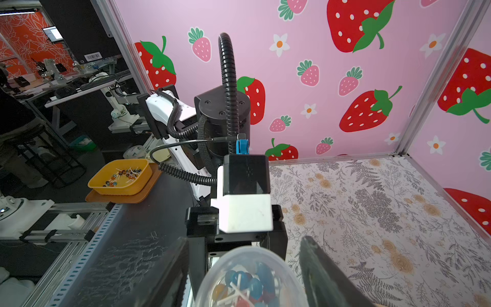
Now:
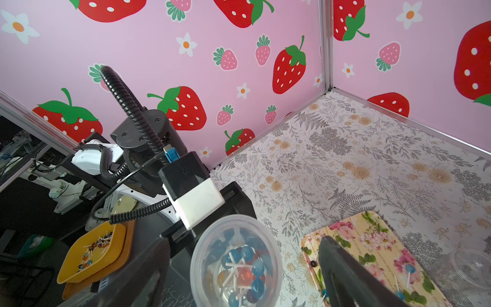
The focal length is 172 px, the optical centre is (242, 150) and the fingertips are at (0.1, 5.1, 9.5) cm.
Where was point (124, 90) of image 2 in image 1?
[232, 61]
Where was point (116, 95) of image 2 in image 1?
[225, 63]
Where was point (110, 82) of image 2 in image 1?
[225, 49]
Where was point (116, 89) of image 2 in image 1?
[227, 58]
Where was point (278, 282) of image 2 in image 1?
out of view
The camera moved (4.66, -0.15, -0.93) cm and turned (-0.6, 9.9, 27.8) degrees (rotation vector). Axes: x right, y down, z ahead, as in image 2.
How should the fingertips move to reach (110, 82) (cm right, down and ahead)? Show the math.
Same point in image 1: (225, 49)
Lens distortion: small, but non-square pixels can throw off triangulation
Depth ≈ 15.5 cm
Right of the camera ≈ -12.0 cm
Down from the camera ≈ -5.7 cm
From the fingertips = (right, down, depth) − fingertips = (-12.0, -5.7, 15.5) − (0.1, 5.1, 9.5) = (-12.1, -10.8, 6.0) cm
Would closing now pinch that exact spot? no
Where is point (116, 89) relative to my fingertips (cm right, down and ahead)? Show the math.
Same point in image 1: (227, 58)
Lens distortion: small, but non-square pixels can throw off triangulation
Depth ≈ 15.6 cm
Right of the camera ≈ -11.5 cm
Down from the camera ≈ -5.2 cm
From the fingertips = (right, down, depth) − fingertips = (-11.5, -5.2, 15.6) − (0.1, 5.1, 9.5) = (-11.6, -10.3, 6.1) cm
Would closing now pinch that exact spot? no
